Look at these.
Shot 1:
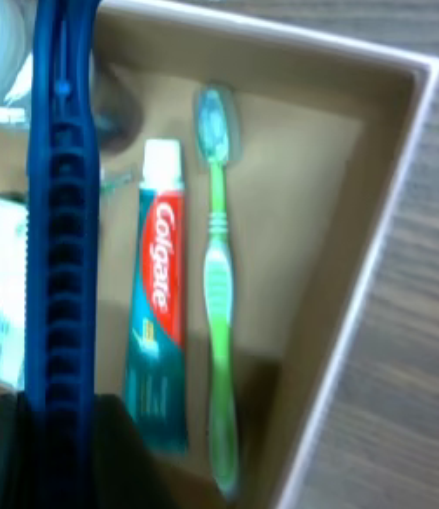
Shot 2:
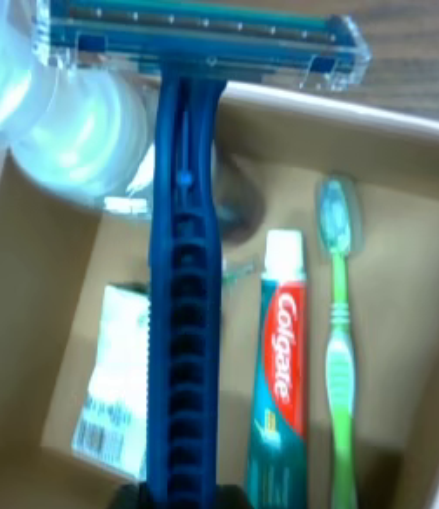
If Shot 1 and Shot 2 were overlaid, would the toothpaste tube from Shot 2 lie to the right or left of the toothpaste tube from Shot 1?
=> Right
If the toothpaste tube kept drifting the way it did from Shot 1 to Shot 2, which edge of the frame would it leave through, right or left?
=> Right
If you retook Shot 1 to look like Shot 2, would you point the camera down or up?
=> Up
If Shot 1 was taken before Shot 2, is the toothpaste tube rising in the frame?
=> No
